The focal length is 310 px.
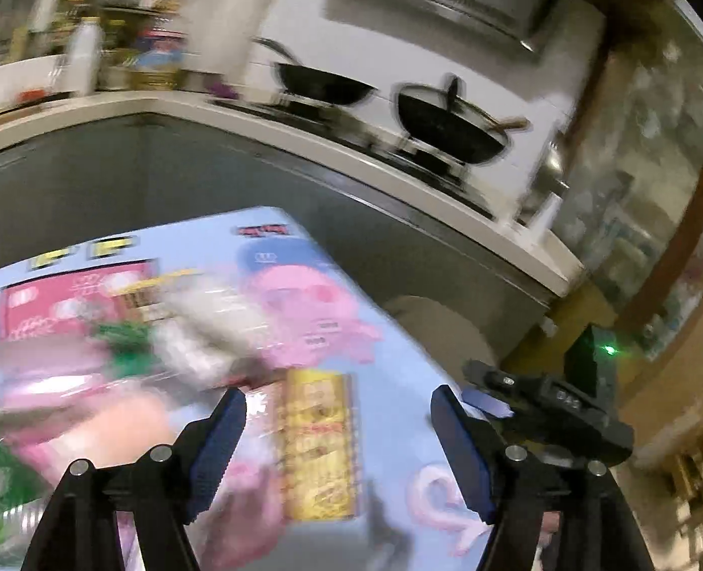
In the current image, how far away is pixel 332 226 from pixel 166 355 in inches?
21.13

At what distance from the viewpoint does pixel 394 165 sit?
64.1 centimetres

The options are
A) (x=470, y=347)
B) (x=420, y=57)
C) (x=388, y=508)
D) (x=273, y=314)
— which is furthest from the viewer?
(x=420, y=57)

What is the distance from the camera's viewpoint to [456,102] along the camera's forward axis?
1.575ft

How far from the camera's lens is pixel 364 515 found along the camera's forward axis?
0.202 m

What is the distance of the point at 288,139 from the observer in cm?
59.5

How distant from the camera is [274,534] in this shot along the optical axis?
0.541 ft

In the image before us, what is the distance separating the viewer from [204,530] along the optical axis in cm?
14.5

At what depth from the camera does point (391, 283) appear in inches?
27.20

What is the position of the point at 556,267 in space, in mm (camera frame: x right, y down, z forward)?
(468, -49, 595)

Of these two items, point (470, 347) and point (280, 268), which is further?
point (470, 347)

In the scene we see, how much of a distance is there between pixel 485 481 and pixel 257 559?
18.6 cm

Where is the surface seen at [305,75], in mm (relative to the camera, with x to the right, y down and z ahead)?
(-111, -545, 660)

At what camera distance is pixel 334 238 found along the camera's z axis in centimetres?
67.9

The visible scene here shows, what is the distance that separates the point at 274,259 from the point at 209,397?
0.223m

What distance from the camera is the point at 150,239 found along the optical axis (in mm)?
343

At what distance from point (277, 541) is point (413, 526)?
0.121 meters

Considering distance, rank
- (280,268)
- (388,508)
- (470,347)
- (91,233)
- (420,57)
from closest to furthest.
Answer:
(388,508) → (280,268) → (470,347) → (91,233) → (420,57)

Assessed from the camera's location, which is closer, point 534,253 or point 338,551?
point 338,551

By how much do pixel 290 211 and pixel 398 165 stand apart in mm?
265

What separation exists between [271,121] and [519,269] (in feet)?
2.098

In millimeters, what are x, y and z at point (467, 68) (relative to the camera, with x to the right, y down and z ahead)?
(413, -771, 836)

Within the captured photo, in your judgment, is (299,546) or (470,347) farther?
(470,347)
